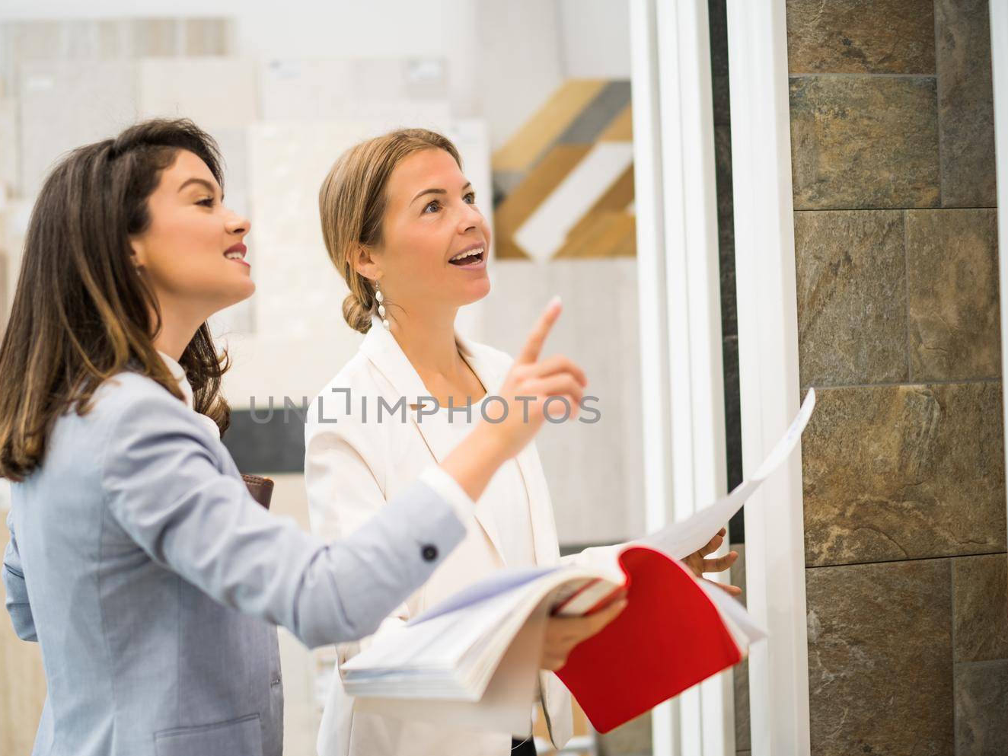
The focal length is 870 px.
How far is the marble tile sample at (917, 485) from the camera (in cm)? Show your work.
Edge pixels: (803, 474), (1004, 474)
True size ≈ 32.3 cm
Apparent size = 1004 - 803 = 201 px
Distance from the camera = focal length * true size / apparent size = 870 * 32.3 / 201 = 139.8 cm
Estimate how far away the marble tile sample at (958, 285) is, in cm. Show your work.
Edge pixels: (949, 209), (956, 381)
True size ≈ 27.6 cm
Apparent size = sqrt((956 - 949)^2 + (381 - 209)^2) = 172 px
Distance from the camera = focal length * true size / apparent size = 870 * 27.6 / 172 = 139.6 cm
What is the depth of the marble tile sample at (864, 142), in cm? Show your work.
Edge pixels: (791, 143), (939, 143)
True size ≈ 23.7 cm
Apparent size = 939 - 791 = 148 px
Distance from the camera = focal length * true size / apparent size = 870 * 23.7 / 148 = 139.3 cm
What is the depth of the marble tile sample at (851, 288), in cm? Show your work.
Edge pixels: (850, 210), (855, 385)
True size ≈ 27.9 cm
Apparent size = sqrt((855 - 850)^2 + (385 - 210)^2) = 175 px
Distance from the camera = focal length * true size / apparent size = 870 * 27.9 / 175 = 138.7 cm
